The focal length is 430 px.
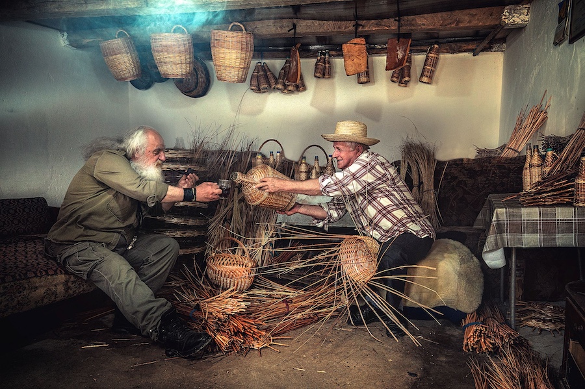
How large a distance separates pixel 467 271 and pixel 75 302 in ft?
9.48

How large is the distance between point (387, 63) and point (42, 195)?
12.1 ft

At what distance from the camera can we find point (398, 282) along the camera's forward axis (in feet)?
9.67

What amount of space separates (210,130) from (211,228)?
2330 mm

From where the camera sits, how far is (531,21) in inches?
159

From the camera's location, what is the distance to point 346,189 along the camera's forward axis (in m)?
2.99

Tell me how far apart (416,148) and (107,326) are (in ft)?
10.4

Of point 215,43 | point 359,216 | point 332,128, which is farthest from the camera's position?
point 332,128

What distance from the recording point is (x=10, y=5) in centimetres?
383

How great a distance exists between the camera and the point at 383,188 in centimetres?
305

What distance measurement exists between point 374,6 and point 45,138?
11.5ft

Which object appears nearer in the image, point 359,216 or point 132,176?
point 132,176

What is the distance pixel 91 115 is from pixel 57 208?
1597mm

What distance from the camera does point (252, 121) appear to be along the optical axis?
5.76 m

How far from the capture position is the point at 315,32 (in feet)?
15.1

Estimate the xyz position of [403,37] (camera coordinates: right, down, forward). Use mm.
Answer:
(1251, -1776, 4906)

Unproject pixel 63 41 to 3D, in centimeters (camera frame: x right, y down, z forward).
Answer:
(-249, -167, 473)

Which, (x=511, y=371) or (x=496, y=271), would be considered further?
(x=496, y=271)

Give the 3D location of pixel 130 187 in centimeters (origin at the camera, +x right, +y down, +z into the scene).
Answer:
(-101, -4, 271)

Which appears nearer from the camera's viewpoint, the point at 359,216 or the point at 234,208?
the point at 359,216

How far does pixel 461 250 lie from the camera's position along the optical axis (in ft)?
10.2

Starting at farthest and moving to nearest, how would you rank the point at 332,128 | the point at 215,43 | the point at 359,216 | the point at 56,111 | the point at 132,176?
the point at 332,128
the point at 56,111
the point at 215,43
the point at 359,216
the point at 132,176

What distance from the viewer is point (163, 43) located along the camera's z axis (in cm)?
386
